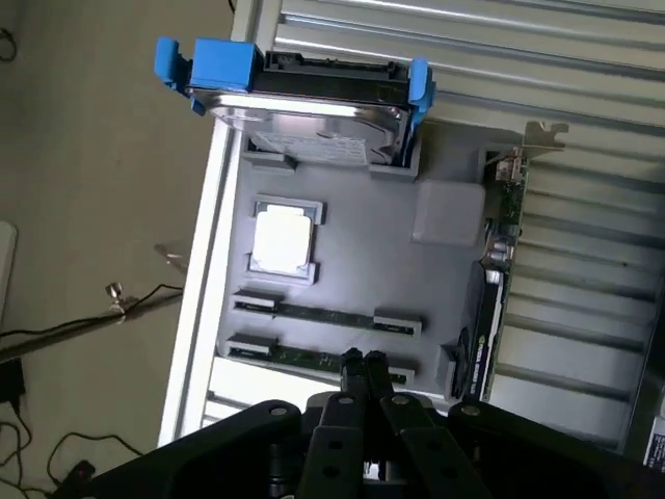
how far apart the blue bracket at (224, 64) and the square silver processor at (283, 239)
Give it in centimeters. The distance is about 15.8 centimeters.
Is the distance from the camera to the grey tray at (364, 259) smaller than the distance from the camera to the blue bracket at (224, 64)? no
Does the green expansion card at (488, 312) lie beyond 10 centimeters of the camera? yes
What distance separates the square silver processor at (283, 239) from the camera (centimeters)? Approximately 31.4 centimeters.
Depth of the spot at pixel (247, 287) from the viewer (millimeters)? 331 millimeters from the camera.
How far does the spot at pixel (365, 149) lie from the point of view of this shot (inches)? It's about 9.3 inches away.
